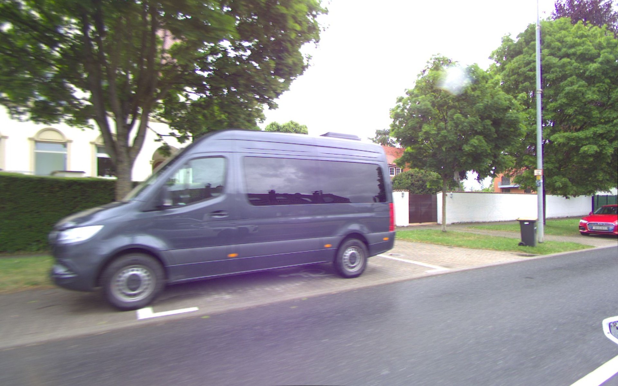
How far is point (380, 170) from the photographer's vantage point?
6.54m

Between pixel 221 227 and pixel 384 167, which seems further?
pixel 384 167

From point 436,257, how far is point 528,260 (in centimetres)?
225

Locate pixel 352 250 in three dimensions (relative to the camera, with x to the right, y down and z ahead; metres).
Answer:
(0.78, 1.00, 5.96)

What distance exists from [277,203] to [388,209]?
8.36 feet

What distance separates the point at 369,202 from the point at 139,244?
4.07m

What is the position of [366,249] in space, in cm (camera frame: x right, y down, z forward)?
(110, 103, 633)

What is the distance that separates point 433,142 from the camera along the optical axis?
42.7ft

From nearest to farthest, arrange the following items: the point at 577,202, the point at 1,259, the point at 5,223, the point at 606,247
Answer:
the point at 1,259, the point at 5,223, the point at 606,247, the point at 577,202

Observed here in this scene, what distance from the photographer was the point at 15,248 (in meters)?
9.50

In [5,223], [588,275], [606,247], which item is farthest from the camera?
[606,247]

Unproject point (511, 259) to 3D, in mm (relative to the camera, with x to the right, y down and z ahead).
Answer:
(4973, 1532, 7887)

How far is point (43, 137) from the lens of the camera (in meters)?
15.9

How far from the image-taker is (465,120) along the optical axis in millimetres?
11528

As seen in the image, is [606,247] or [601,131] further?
[601,131]

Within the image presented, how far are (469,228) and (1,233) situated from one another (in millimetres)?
18739

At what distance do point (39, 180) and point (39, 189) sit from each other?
28 cm

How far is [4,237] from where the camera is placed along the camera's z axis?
9.39 meters

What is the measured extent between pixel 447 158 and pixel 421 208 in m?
7.35

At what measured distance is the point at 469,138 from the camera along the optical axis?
37.5ft

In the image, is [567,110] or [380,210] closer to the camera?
[380,210]

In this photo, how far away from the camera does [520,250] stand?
9.16 metres

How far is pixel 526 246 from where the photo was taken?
32.0ft
